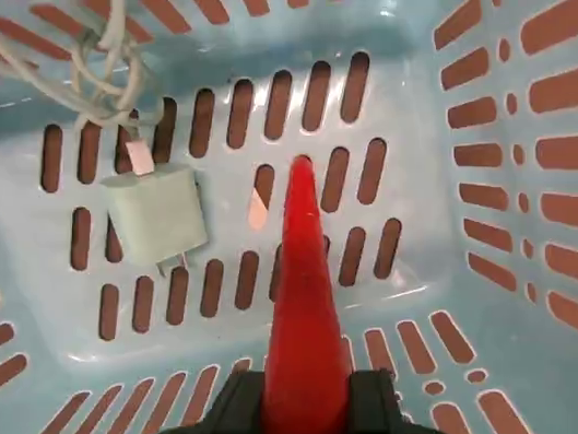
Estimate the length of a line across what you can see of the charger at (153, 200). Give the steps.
Actual span: about 6.2 cm
Opposite edges: (134, 141), (172, 257)
Span in pixels = sqrt((172 - 134)^2 + (257 - 141)^2) = 122 px
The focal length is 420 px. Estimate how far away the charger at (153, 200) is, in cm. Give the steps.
Depth = focal length * actual span / span in pixels = 420 * 6.2 / 122 = 21.3 cm
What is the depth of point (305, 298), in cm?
14.8
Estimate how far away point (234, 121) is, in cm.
23.8
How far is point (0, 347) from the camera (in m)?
0.226
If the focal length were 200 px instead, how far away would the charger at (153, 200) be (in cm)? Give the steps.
Depth = focal length * actual span / span in pixels = 200 * 6.2 / 122 = 10.2 cm
